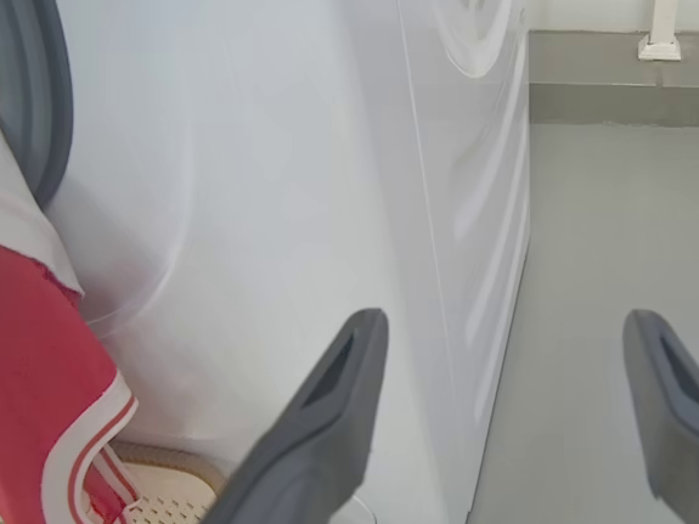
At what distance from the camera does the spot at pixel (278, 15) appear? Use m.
0.19m
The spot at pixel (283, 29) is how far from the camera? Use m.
0.19m
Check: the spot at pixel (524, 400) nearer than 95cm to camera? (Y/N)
Y
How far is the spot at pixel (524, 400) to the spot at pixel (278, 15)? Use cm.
42cm
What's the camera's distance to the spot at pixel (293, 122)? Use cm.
22cm
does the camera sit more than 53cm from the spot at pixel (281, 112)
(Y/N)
N
